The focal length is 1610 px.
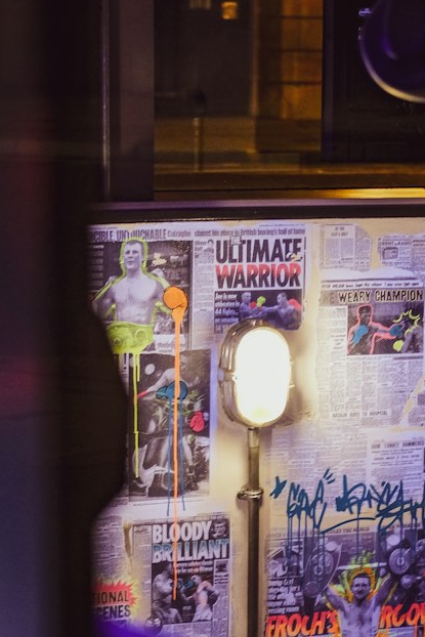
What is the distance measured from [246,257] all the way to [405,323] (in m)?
0.49

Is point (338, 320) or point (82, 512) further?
point (338, 320)

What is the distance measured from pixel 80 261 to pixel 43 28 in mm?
548

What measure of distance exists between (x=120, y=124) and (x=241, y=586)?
3.86 ft

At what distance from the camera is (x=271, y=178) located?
383 cm

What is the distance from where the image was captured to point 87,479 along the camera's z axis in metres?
3.32

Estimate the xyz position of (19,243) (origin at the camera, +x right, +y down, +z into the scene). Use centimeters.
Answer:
(-37, -14, 310)

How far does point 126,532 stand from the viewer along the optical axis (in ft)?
12.8

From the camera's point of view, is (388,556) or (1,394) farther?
(388,556)

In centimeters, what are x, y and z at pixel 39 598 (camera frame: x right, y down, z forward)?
(-30, 49, 279)

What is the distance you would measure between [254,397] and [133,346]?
32cm

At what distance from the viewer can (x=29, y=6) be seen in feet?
11.5

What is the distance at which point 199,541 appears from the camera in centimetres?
395

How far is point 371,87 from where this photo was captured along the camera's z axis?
141 inches

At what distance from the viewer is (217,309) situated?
394 cm

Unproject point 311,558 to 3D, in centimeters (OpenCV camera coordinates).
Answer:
(25, 60, 399)

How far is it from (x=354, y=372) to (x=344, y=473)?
0.26m

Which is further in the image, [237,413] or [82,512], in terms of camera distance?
[237,413]

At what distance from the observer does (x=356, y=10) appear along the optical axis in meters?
3.53

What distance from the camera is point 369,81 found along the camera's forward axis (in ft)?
11.7

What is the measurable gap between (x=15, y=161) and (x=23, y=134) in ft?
0.18
